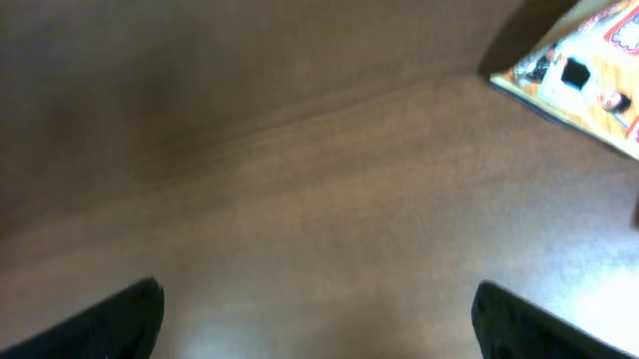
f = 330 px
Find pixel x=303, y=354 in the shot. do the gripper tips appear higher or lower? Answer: higher
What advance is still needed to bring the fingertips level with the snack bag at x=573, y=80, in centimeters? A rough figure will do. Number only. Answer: 20
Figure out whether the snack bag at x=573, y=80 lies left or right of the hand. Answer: right
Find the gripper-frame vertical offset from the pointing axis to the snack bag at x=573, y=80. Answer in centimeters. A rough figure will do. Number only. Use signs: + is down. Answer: -4
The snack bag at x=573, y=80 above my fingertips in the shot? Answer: yes
